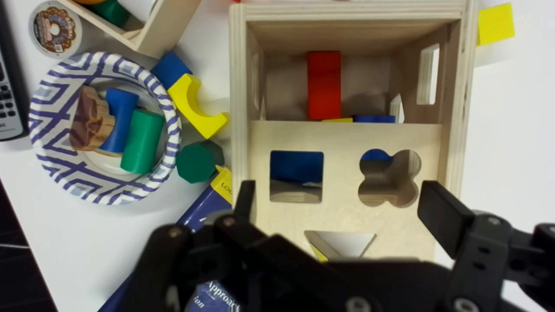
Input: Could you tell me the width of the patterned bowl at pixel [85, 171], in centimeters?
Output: Roughly 14.8 cm
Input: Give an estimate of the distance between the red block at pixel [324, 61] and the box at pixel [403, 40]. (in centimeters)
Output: Roughly 6.6 cm
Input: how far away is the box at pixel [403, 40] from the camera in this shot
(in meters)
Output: Roughly 0.230 m
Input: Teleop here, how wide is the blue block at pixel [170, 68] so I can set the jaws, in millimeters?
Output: Roughly 29 mm
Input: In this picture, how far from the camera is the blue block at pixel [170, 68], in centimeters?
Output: Roughly 30.1 cm
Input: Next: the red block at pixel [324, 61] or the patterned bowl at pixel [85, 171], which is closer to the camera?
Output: The red block
